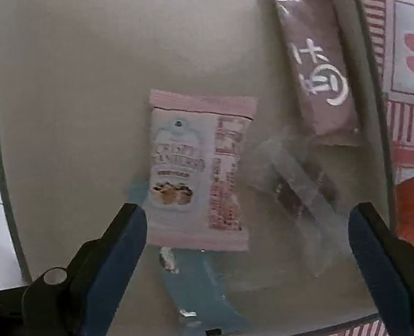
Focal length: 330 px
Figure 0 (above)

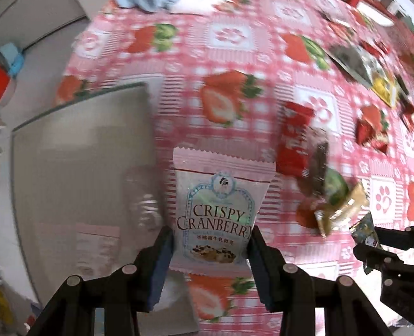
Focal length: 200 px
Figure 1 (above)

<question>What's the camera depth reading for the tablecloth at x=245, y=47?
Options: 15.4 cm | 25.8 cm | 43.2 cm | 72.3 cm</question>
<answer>25.8 cm</answer>
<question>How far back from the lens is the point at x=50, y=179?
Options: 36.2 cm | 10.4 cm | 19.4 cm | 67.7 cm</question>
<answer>19.4 cm</answer>
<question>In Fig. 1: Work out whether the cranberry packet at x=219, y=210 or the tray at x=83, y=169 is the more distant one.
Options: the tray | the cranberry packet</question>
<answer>the tray</answer>
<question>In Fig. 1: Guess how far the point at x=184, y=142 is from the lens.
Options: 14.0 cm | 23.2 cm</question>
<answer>23.2 cm</answer>
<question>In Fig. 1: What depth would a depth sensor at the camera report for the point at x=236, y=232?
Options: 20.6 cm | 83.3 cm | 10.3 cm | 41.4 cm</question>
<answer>10.3 cm</answer>
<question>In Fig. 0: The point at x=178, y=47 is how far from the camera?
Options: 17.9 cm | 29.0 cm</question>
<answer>17.9 cm</answer>
